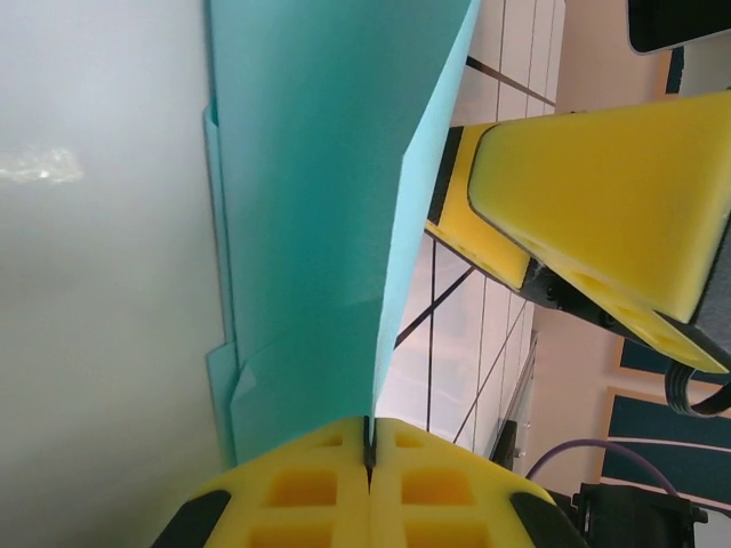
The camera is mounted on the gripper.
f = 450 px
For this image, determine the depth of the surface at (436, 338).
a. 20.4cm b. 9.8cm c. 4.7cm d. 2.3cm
a. 20.4cm
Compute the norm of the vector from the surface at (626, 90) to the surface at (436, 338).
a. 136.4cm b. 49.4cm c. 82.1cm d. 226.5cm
b. 49.4cm
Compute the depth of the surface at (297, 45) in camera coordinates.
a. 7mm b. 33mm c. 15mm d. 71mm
d. 71mm
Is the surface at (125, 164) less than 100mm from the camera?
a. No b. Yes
b. Yes
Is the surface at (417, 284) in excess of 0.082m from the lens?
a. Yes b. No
a. Yes
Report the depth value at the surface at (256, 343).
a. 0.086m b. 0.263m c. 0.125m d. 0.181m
a. 0.086m
